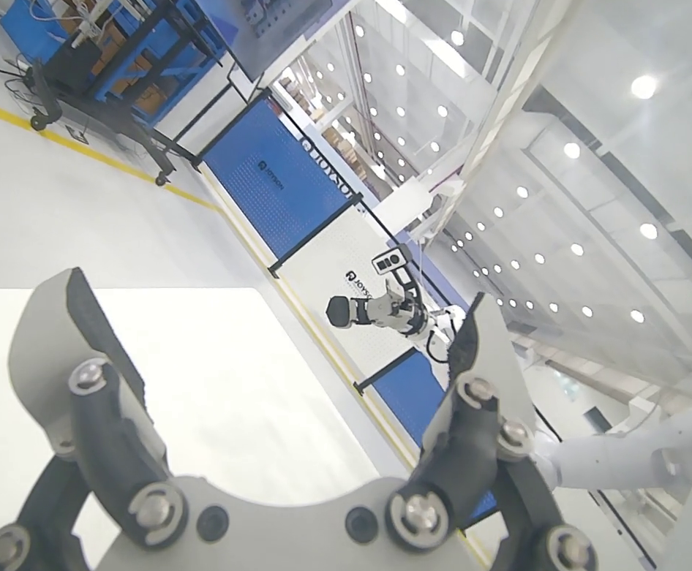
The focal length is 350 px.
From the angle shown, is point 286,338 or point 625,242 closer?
point 286,338

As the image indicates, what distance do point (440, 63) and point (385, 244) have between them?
3221mm

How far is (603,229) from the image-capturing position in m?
5.251

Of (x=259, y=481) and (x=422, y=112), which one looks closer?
(x=259, y=481)

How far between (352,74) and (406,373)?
16.349 ft

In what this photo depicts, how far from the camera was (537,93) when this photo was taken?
4892mm

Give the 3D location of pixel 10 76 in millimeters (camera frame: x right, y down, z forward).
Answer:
(-1878, -1191, 1598)

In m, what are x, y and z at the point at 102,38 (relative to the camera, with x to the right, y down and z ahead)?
(-1.552, -1.608, 1.947)

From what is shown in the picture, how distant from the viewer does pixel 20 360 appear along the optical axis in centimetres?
6.9

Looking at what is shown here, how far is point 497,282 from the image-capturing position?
7.179 meters

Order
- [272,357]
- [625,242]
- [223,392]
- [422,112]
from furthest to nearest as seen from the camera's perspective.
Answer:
1. [422,112]
2. [625,242]
3. [272,357]
4. [223,392]

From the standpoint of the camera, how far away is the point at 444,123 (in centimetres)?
590.3

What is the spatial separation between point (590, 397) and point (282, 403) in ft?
21.893

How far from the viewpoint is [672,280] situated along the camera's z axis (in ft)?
15.589

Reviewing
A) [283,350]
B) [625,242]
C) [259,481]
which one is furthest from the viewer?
[625,242]

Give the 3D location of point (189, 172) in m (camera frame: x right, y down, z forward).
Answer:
(-1.602, -1.169, 3.377)

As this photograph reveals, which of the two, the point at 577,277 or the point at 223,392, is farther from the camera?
the point at 577,277

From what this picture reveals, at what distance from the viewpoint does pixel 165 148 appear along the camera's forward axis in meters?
3.037

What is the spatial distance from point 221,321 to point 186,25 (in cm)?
221.7

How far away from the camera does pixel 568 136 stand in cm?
485.7

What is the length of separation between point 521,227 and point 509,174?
1.028 metres

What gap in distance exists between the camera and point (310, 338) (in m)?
3.239

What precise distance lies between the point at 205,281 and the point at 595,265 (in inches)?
228.14
